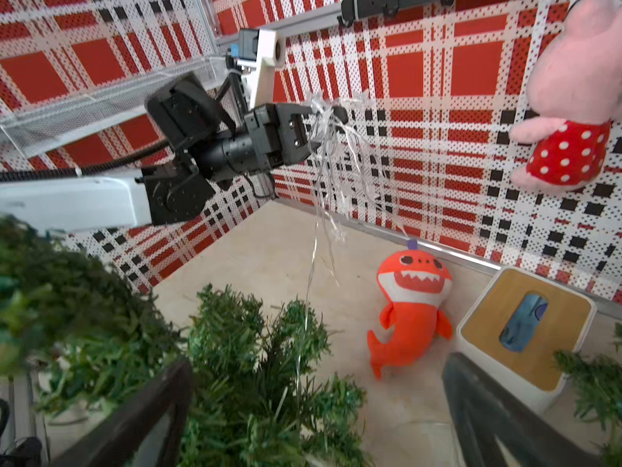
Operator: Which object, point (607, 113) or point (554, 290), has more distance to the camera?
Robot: point (554, 290)
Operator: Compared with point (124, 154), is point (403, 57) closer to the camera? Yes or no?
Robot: yes
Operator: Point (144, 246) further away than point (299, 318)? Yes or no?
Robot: yes
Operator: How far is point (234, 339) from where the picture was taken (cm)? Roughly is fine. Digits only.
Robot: 20
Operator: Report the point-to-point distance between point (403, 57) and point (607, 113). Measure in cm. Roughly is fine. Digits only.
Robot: 30
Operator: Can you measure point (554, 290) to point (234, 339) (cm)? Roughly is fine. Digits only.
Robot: 49
